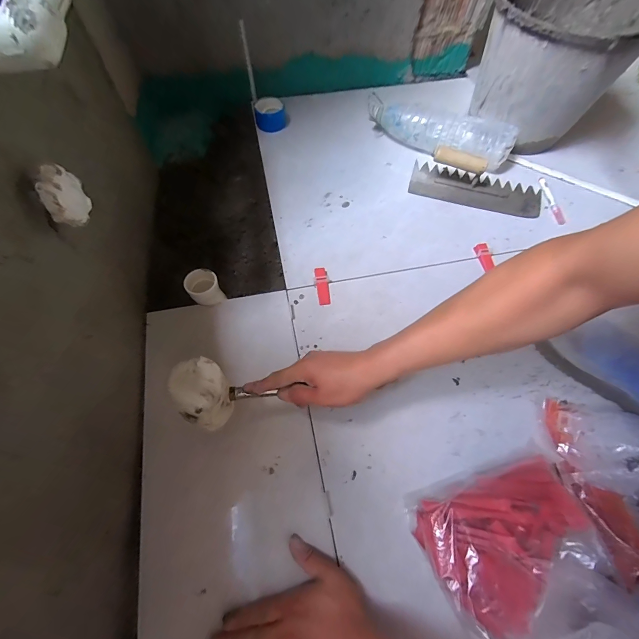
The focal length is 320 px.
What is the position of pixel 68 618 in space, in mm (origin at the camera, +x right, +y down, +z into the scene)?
(-240, 286, 306)

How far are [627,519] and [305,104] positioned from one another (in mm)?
1013

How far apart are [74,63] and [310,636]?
822mm

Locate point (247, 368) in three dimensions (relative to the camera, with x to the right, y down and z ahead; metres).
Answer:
(-0.117, 0.079, 0.521)

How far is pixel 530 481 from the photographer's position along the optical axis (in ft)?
1.40

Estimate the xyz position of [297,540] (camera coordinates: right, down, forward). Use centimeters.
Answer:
(-2.9, 28.7, 41.7)

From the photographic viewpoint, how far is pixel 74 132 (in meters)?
0.45

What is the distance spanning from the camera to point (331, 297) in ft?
1.93

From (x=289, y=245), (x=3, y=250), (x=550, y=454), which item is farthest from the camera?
(x=289, y=245)

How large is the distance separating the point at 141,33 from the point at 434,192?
70.9cm

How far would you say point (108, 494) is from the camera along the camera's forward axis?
387 millimetres

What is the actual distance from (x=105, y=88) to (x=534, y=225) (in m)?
0.84

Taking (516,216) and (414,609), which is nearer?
(414,609)

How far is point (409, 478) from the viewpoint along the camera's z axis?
46.3cm

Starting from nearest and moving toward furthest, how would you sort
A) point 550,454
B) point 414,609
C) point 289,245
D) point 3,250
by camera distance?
point 3,250 → point 414,609 → point 550,454 → point 289,245

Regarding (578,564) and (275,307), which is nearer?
(578,564)

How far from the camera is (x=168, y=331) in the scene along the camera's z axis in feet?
1.81

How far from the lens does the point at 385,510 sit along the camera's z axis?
17.33 inches

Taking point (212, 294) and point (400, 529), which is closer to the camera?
point (400, 529)

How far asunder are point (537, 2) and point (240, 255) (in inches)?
33.83

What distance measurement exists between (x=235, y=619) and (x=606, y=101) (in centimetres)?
134.2

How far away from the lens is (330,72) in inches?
32.89

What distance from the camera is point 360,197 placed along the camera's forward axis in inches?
27.67
